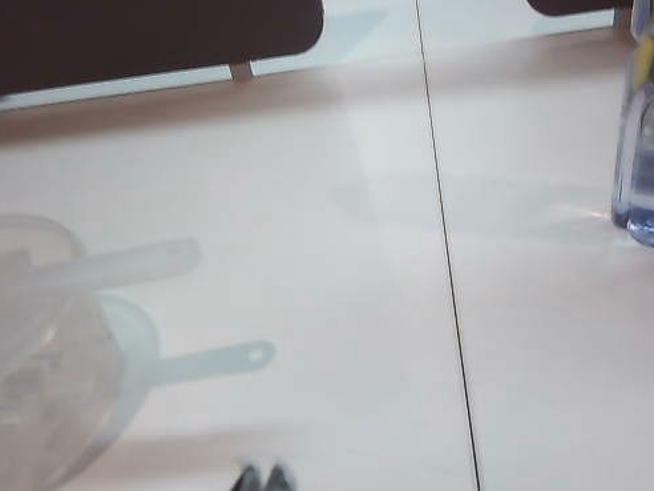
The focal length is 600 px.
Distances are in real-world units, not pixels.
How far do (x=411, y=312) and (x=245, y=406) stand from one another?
104 millimetres

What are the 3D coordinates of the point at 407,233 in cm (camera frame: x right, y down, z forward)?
(5.3, -0.8, 39.9)

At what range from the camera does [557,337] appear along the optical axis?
0.307m

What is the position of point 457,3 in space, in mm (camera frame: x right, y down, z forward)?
(170, -315, 789)

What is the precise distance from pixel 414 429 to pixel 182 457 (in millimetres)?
108

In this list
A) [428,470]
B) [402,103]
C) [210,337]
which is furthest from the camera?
[402,103]

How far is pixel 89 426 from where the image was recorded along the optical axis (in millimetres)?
299

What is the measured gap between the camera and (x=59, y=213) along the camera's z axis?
0.498m

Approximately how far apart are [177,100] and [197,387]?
433 millimetres

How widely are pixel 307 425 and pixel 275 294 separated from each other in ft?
0.331

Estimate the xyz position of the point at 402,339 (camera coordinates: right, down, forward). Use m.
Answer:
(0.040, 0.050, 0.322)

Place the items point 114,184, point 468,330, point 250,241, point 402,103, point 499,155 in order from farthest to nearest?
1. point 402,103
2. point 114,184
3. point 499,155
4. point 250,241
5. point 468,330

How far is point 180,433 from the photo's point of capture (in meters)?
0.295

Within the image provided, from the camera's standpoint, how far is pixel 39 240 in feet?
1.087

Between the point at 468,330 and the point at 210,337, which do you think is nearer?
the point at 468,330

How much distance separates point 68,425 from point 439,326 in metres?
0.191

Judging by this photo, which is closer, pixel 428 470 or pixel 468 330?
pixel 428 470

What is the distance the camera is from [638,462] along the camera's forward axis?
0.247m

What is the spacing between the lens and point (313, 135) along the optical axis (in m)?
0.543

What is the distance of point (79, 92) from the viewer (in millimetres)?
727

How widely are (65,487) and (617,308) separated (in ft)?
0.935

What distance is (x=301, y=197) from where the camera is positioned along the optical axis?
457 mm
